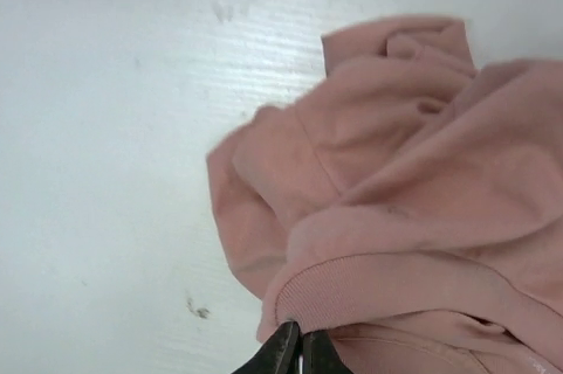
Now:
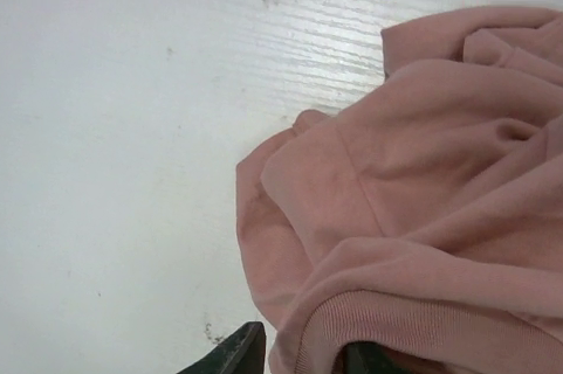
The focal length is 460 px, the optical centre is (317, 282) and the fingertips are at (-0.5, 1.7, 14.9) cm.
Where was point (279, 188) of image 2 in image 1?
[249, 167]
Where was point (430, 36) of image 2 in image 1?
[360, 40]
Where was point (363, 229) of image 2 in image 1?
[323, 191]
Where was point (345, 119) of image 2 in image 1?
[302, 106]
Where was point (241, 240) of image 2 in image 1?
[217, 218]
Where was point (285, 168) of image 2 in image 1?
[254, 149]
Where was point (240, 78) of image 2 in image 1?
[202, 83]
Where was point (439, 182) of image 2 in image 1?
[378, 149]
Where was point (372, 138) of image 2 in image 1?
[324, 119]
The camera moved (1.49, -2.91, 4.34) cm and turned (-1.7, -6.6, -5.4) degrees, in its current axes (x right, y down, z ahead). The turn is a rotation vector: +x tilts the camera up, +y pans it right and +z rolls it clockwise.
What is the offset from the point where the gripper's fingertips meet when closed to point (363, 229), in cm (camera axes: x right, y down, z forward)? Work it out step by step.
Match in image 1: (323, 191)
Lens distortion: small
With the camera's turn undone = (323, 191) rotated by (1.7, 6.6, 5.4) degrees = (386, 179)
Parallax in y = 179 - 229 = -50 px
Pixels from centre = 179 - 282 = -103 px
Depth = (focal length * move down - pixels from centre * move ahead) / parallax = (460 * (-2.91) - (-103) * 4.34) / (-50) = (-1338.6 - (-447.02)) / (-50) = -891.58 / (-50) = 17.8 cm
Right of the camera = (x - centre x) * depth / focal length = (363 - 317) * 17.8 / 460 = 1.8 cm
Down from the camera = (y - centre y) * depth / focal length = (229 - 282) * 17.8 / 460 = -2.1 cm
From the fingertips = (right, down, depth) - fingertips = (1.8, -2.1, 17.8) - (-0.5, 1.7, 14.9) = (2.3, -3.8, 2.9) cm
Between the fingers? no
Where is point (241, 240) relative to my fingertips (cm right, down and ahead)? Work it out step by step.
Match in image 1: (217, 218)
Lens distortion: small
With the camera's turn undone = (217, 218) rotated by (1.7, 6.6, 5.4) degrees = (278, 199)
Parallax in y = 199 - 240 = -41 px
Pixels from centre = 199 - 282 = -83 px
Depth = (focal length * move down - pixels from centre * move ahead) / parallax = (460 * (-2.91) - (-83) * 4.34) / (-41) = (-1338.6 - (-360.22)) / (-41) = -978.38 / (-41) = 23.9 cm
Right of the camera = (x - centre x) * depth / focal length = (241 - 317) * 23.9 / 460 = -3.9 cm
Down from the camera = (y - centre y) * depth / focal length = (240 - 282) * 23.9 / 460 = -2.2 cm
From the fingertips = (right, down, depth) - fingertips = (-3.9, -2.2, 23.9) - (-0.5, 1.7, 14.9) = (-3.4, -3.9, 9.0) cm
Between the fingers? no
